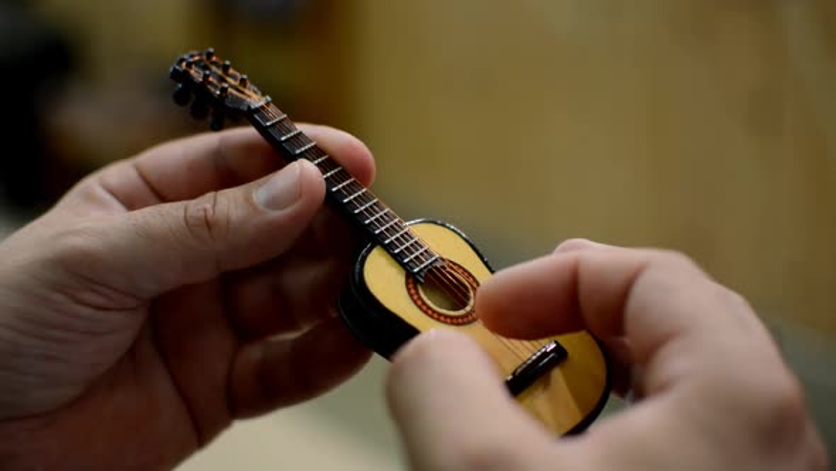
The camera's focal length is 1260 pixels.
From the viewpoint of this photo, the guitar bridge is 29.4 cm away.
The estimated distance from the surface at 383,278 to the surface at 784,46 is 24.4 cm.
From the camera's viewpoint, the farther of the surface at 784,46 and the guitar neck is the surface at 784,46.
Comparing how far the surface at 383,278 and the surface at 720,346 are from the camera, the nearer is the surface at 720,346.
